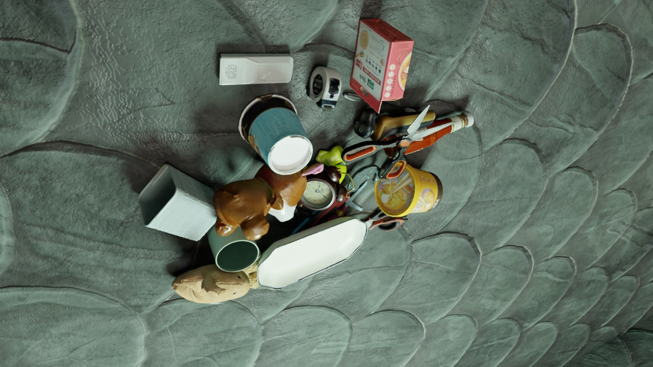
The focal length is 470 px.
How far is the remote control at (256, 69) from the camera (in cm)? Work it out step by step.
Edges: (219, 69), (292, 69)
True size across the line of sight: about 12.1 cm
Size in the image = 292 - 219 = 73 px
Depth = focal length * true size / size in the image = 470 * 12.1 / 73 = 77.9 cm
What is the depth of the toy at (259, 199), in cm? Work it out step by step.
Edges: (215, 225), (323, 168)
True size across the line of sight: about 22.0 cm
Size in the image = sqrt((323 - 215)^2 + (225 - 168)^2) = 122 px
Depth = focal length * true size / size in the image = 470 * 22.0 / 122 = 84.8 cm
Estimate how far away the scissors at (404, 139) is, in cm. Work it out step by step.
Edges: (341, 157), (465, 122)
True size across the line of sight: about 25.0 cm
Size in the image = sqrt((465 - 341)^2 + (157 - 122)^2) = 129 px
Depth = focal length * true size / size in the image = 470 * 25.0 / 129 = 91.1 cm
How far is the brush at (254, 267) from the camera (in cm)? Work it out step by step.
Edges: (312, 211), (251, 288)
True size across the line of sight: about 21.8 cm
Size in the image = sqrt((312 - 251)^2 + (288 - 211)^2) = 98 px
Depth = focal length * true size / size in the image = 470 * 21.8 / 98 = 104.6 cm
